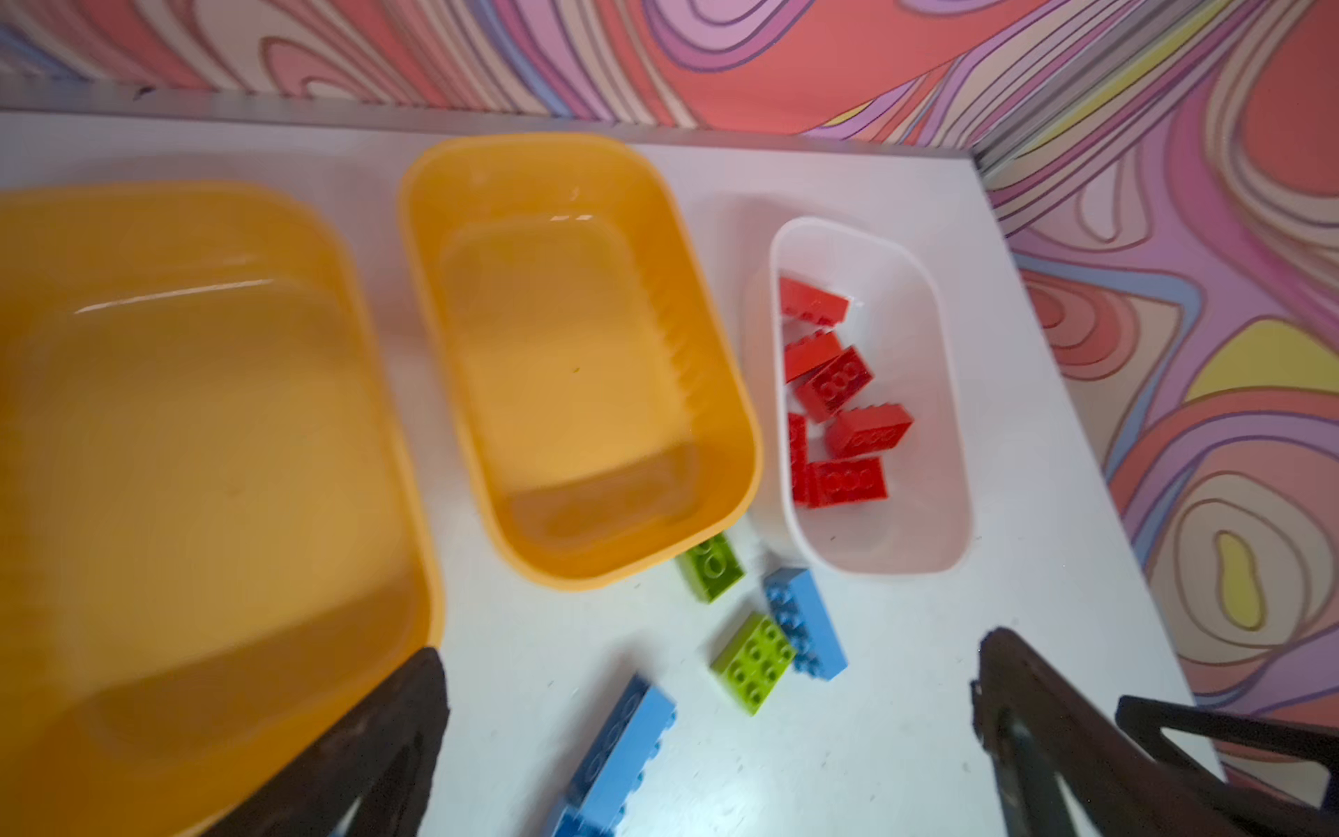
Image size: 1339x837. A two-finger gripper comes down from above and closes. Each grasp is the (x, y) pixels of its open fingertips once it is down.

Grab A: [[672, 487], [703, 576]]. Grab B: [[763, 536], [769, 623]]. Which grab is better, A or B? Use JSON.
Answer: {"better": "A", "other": "misses"}

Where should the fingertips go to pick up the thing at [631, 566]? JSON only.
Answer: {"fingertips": [[404, 368], [483, 370]]}

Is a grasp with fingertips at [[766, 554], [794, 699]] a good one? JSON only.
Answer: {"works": false, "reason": "blocked"}

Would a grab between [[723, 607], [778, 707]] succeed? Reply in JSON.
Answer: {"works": true}

